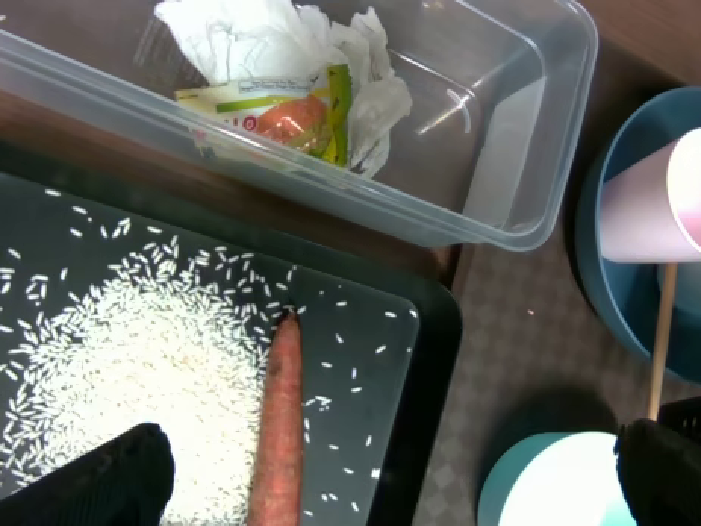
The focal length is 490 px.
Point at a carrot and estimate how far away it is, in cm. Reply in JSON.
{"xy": [274, 497], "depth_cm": 25.0}
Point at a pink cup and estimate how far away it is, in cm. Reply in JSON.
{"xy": [685, 202], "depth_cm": 28.3}
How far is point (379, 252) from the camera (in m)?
0.302
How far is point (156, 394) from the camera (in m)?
0.257
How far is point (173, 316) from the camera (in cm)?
26.2
